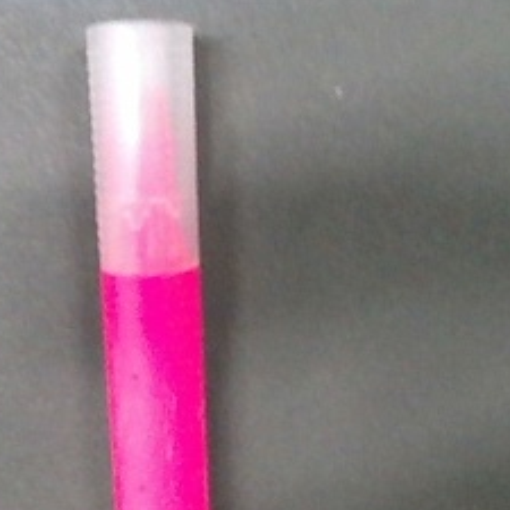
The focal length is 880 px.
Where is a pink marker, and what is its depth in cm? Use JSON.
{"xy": [141, 60], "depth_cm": 12.0}
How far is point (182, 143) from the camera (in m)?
0.125
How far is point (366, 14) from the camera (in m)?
0.137
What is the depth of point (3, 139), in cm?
13.9
